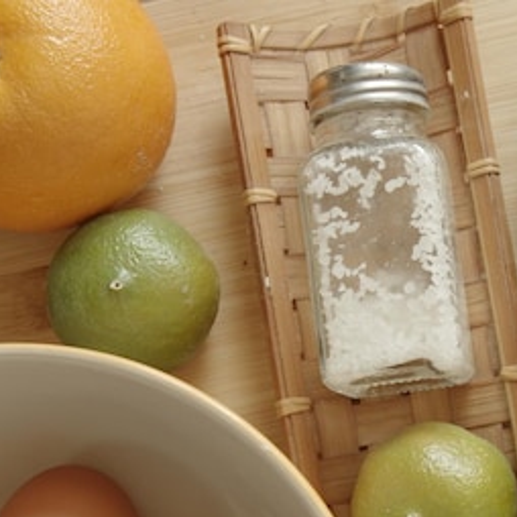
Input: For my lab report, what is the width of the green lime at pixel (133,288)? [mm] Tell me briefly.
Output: Probably around 49 mm.
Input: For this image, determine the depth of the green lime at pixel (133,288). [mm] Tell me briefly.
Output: Approximately 519 mm.
